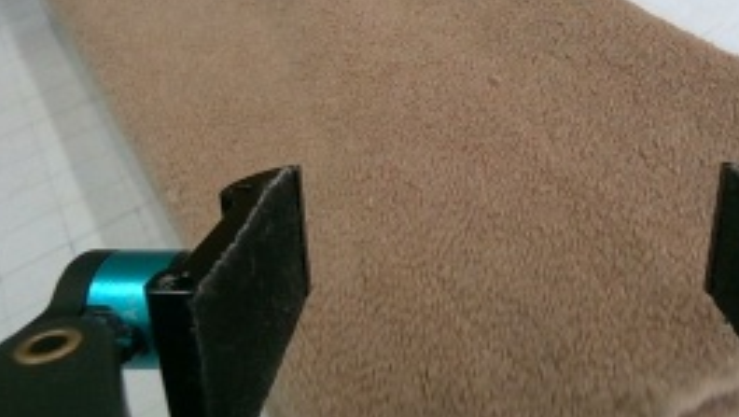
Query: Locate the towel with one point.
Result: (454, 127)
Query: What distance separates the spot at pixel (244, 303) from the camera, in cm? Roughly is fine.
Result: 8 centimetres
